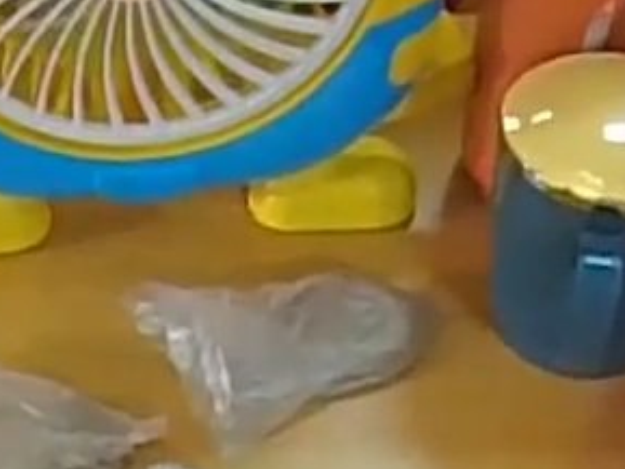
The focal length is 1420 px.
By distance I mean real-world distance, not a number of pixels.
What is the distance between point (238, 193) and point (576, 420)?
172mm

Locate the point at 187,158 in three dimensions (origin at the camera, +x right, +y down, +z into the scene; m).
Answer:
(-0.051, -0.031, 0.570)

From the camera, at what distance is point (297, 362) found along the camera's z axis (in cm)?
54.0

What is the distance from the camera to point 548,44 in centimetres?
54.7

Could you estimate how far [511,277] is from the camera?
0.542 metres

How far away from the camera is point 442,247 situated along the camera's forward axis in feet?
1.985

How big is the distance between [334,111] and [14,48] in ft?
0.425

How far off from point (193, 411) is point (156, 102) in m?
0.120

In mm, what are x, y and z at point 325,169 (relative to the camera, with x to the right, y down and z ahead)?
(5, -27, 594)

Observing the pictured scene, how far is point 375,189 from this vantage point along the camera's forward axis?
59.8cm

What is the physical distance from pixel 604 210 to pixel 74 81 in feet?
0.668

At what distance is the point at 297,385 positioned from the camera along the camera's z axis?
1.762ft

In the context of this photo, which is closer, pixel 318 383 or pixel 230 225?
pixel 318 383

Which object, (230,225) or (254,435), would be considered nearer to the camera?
(254,435)

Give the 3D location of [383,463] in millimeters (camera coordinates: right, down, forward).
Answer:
(26, 83, 521)

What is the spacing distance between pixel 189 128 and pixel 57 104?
0.053 meters

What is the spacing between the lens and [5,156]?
1.825 feet

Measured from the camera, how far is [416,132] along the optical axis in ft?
2.030

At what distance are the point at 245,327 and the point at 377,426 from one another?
62 mm

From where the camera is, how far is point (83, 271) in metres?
0.590
